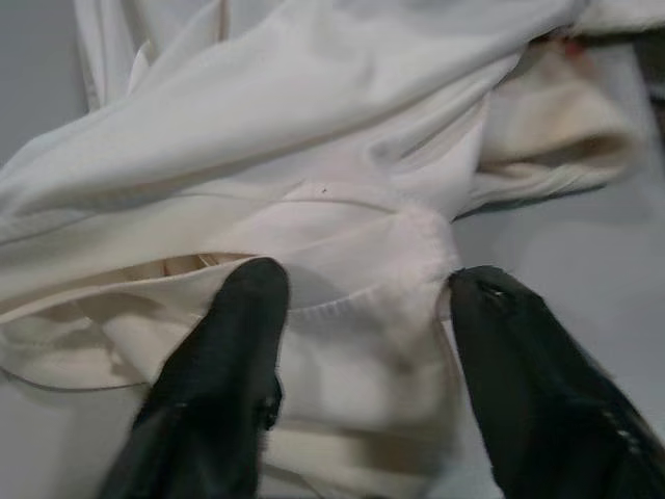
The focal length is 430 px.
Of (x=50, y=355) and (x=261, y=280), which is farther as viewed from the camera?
(x=50, y=355)

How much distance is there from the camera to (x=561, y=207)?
16.0cm

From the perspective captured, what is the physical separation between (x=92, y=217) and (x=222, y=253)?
0.127 feet

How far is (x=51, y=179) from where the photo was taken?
112 mm

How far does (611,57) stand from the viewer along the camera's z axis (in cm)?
21.0

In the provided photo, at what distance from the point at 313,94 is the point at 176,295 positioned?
73mm

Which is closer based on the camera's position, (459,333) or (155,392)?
(155,392)

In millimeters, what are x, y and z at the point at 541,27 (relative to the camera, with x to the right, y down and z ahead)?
(80, -85, 160)

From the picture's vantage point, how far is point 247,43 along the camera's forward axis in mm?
137

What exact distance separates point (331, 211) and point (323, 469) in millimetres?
70

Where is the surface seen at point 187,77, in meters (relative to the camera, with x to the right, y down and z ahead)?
(-0.046, -0.054, 0.132)

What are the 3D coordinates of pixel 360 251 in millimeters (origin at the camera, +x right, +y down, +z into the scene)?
(7, 0, 111)

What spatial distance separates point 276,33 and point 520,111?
95 millimetres

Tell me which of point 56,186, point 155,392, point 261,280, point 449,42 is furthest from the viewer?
point 449,42

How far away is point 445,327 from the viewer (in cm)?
10.6

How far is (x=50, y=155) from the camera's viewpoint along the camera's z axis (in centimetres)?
11.7

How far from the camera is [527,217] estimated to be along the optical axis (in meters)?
0.159

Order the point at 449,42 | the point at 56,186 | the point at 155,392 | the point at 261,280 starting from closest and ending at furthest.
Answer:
the point at 155,392 < the point at 261,280 < the point at 56,186 < the point at 449,42

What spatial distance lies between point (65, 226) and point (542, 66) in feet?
0.616

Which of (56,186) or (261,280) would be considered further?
(56,186)

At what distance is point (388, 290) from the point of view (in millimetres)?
106

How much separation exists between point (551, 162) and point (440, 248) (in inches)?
3.15

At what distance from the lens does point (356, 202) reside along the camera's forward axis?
0.385 feet
